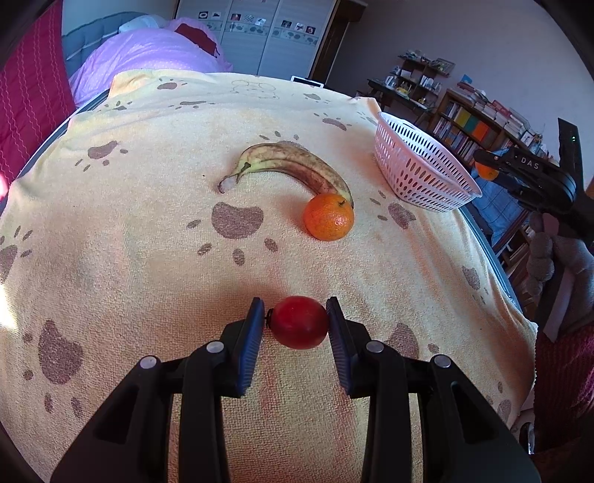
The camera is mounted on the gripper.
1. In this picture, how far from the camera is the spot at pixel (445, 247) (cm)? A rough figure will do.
25 cm
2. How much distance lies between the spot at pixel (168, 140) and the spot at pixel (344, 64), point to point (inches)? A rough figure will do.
204 in
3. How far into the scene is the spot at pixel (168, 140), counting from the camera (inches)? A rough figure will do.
8 in
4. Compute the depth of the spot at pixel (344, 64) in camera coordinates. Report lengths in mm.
3645 mm
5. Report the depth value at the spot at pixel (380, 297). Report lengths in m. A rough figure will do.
0.17 m
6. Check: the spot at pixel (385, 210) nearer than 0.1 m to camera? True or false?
false
